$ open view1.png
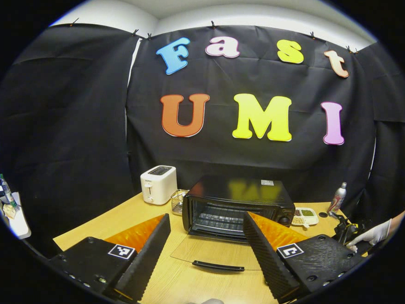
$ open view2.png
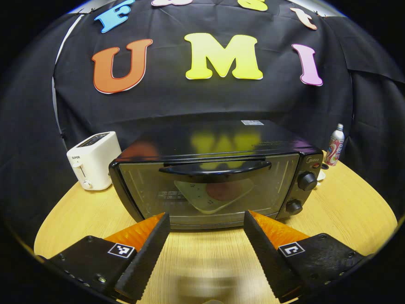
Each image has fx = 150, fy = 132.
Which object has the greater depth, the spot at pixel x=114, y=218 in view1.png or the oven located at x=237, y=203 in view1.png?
spot at pixel x=114, y=218 in view1.png
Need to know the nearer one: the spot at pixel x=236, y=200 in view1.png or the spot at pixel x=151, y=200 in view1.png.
spot at pixel x=236, y=200 in view1.png
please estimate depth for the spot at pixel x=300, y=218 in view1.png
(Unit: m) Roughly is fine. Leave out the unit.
0.43
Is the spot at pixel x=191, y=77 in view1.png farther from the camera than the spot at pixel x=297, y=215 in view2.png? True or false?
true
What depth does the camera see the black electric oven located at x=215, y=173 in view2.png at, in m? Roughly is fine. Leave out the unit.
0.15
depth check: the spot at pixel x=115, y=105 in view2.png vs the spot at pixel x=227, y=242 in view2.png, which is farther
spot at pixel x=115, y=105 in view2.png
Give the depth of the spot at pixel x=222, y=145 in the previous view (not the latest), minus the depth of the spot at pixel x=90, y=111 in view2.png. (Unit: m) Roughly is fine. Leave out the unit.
0.29
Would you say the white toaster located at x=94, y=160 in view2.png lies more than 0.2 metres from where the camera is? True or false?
true
